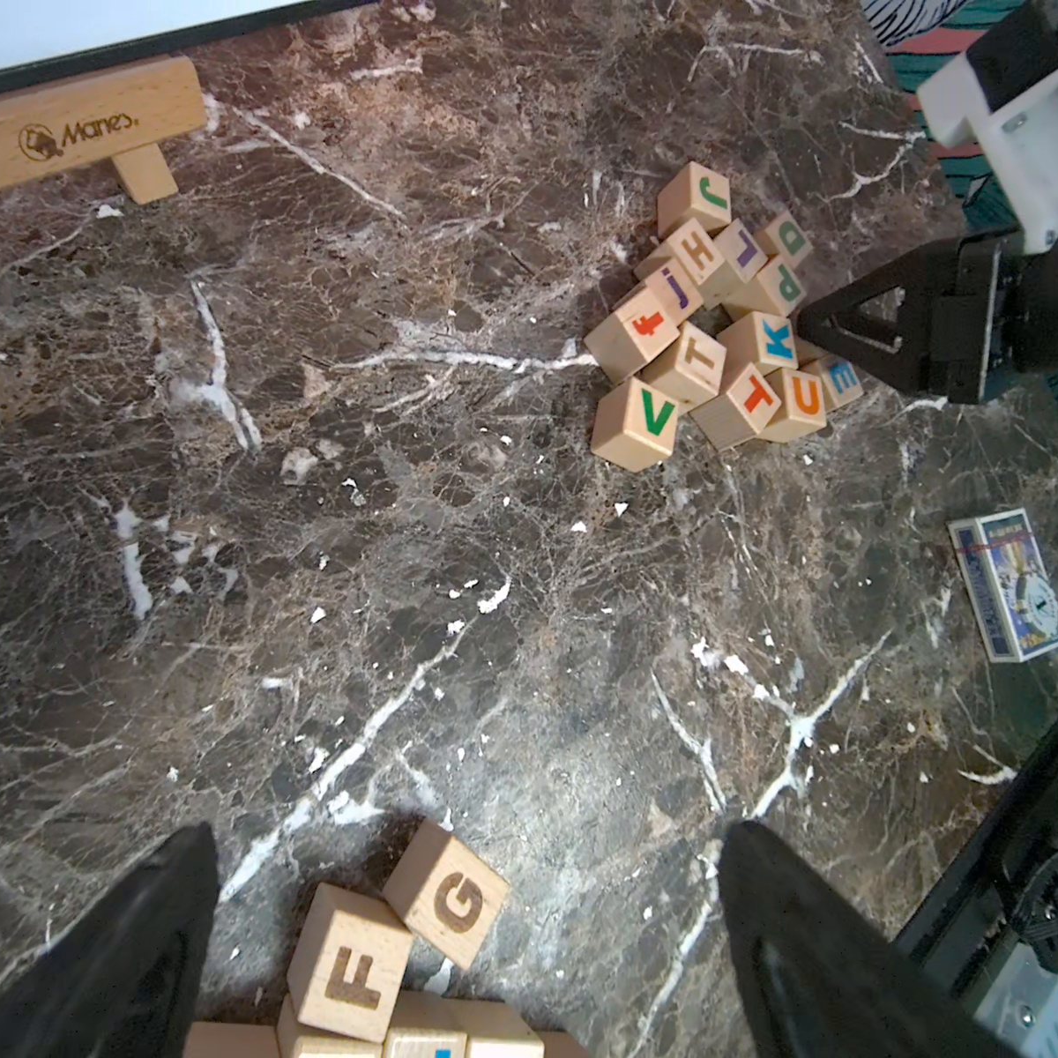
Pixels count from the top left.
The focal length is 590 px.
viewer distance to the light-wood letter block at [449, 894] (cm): 20.7
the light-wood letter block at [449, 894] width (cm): 3.9
